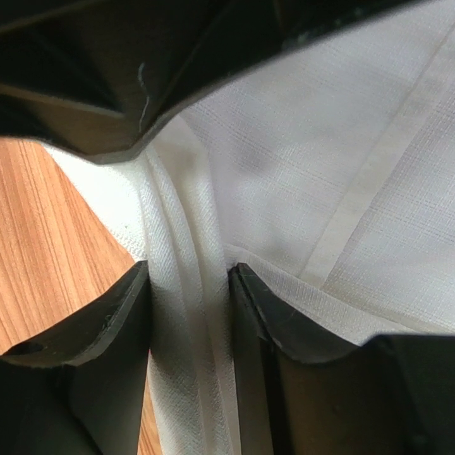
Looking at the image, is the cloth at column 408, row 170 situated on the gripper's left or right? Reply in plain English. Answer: The answer is right.
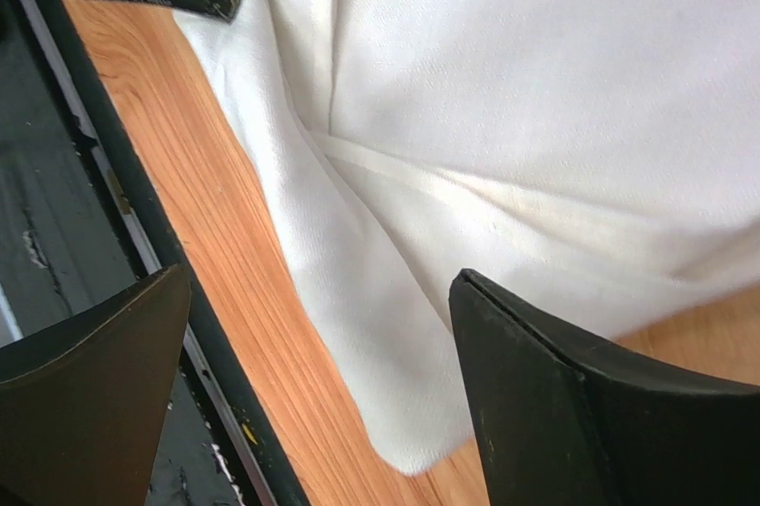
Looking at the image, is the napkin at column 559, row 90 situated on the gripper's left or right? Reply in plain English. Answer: The answer is right.
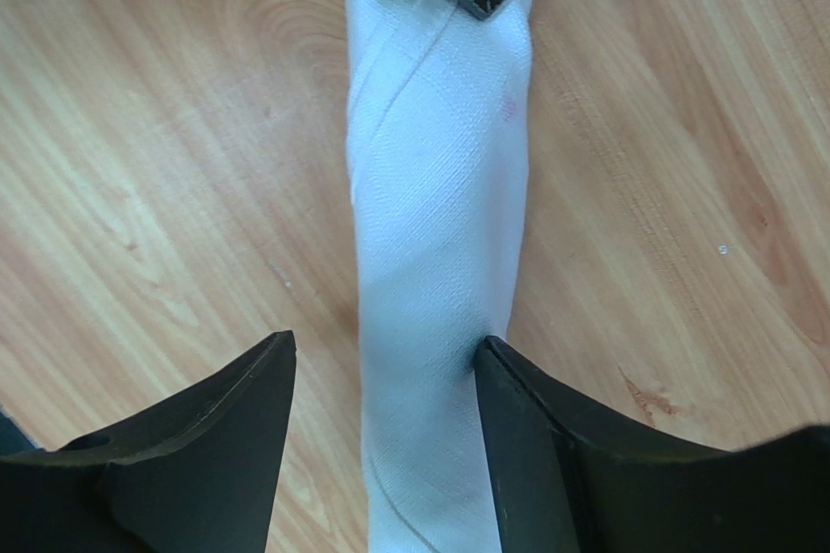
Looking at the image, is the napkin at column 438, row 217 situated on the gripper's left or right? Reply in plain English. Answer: The answer is right.
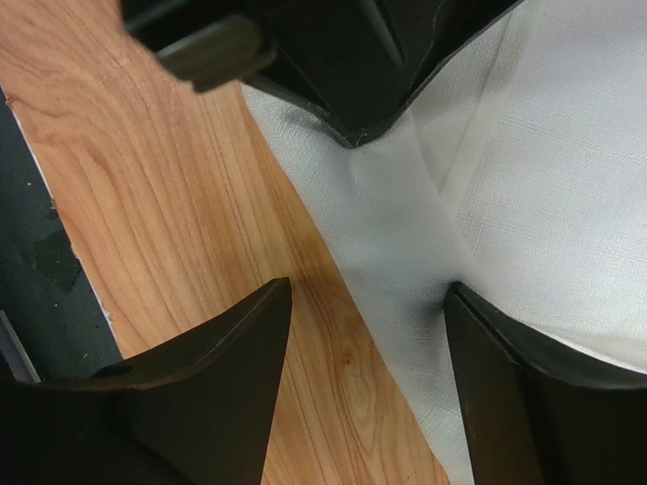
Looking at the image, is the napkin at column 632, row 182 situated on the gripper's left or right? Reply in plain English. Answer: The answer is right.
